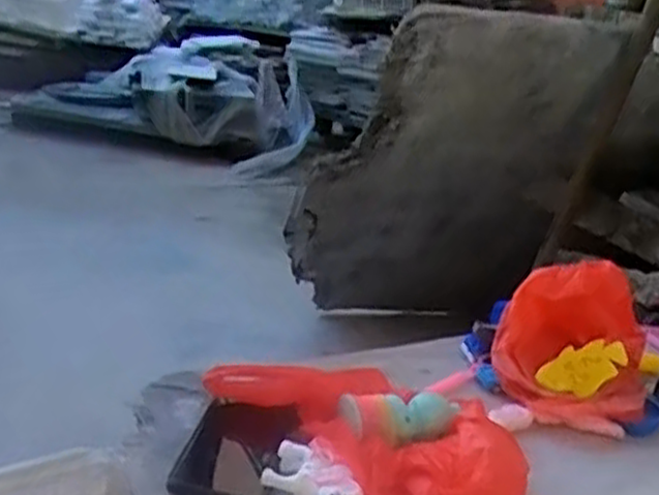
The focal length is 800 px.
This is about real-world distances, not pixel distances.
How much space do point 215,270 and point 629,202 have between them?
1105 millimetres

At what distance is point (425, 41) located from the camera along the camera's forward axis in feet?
4.259

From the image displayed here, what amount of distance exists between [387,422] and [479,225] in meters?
1.186

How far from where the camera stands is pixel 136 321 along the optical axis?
204.6cm

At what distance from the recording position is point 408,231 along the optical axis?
181.4cm

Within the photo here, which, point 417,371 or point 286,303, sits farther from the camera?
point 286,303

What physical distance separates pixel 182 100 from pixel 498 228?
4.582ft

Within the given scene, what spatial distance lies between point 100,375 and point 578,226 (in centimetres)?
119.6

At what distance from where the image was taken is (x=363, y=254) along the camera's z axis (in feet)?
6.056

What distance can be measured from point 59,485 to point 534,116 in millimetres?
1058

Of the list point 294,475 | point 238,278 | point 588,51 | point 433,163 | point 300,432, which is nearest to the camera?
point 294,475

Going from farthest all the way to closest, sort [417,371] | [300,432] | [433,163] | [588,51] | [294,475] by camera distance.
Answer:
[433,163]
[588,51]
[417,371]
[300,432]
[294,475]

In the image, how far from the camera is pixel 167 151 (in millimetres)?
2403

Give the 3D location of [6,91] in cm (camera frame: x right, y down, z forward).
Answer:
(-109.3, -52.9, 269.6)

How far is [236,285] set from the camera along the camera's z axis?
2196 mm

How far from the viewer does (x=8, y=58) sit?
2.606 m

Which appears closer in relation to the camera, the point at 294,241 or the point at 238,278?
the point at 294,241

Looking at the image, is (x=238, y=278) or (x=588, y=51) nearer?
(x=588, y=51)

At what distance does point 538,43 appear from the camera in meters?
1.365

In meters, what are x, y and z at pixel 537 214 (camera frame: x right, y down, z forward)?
(0.481, -0.076, 1.865)

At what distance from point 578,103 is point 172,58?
69.20 inches

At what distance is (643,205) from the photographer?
4.984 feet

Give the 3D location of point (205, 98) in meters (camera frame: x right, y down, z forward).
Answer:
(-0.444, -0.533, 2.862)
